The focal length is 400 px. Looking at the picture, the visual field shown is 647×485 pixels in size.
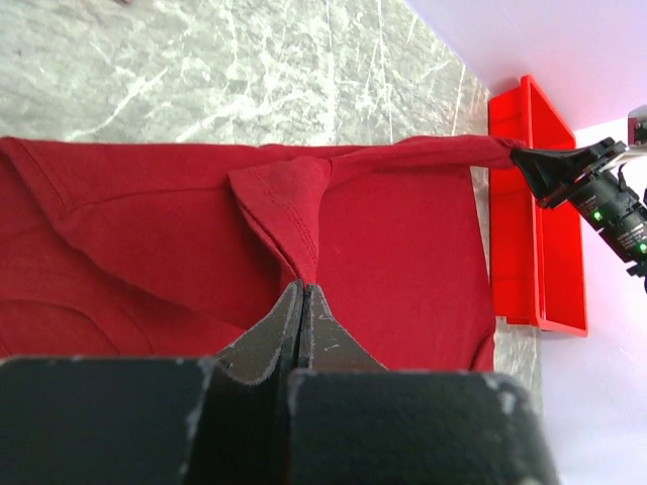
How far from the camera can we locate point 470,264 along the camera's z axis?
2.010 feet

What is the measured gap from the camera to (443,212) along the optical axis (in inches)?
22.54

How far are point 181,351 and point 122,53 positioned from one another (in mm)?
220

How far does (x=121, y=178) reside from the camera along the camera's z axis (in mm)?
256

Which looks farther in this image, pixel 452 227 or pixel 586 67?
pixel 586 67

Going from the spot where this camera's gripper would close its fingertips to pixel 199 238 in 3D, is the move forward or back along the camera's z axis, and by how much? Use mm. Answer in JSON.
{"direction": "forward", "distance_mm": 140}

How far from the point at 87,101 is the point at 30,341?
0.157m

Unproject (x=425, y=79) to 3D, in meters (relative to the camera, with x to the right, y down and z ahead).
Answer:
(0.153, -0.246, 0.585)

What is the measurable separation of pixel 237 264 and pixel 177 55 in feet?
0.571

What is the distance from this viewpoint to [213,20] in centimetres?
34.0

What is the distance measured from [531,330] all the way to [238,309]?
0.682 m

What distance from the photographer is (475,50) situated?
0.659 metres

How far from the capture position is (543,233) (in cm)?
86.3

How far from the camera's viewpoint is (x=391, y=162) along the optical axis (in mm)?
468

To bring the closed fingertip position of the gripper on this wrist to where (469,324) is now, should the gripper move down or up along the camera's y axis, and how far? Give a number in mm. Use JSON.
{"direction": "down", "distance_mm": 102}

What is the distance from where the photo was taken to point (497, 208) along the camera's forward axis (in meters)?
0.680

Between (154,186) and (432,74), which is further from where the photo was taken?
(432,74)

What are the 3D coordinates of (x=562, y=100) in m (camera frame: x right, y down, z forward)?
(0.476, -0.286, 0.774)

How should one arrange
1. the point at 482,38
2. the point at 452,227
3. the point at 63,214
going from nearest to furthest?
1. the point at 63,214
2. the point at 452,227
3. the point at 482,38

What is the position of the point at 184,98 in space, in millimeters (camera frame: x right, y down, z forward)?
(-110, -117, 314)

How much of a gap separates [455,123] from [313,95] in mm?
318

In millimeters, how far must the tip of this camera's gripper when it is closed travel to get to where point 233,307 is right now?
168

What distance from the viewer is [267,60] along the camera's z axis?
1.240 feet

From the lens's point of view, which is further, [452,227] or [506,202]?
[506,202]

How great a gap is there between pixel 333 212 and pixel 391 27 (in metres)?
0.303

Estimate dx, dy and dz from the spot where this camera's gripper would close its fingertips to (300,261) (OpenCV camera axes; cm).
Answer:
(-0.9, -0.7, 12.2)

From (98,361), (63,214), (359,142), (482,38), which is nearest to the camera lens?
(98,361)
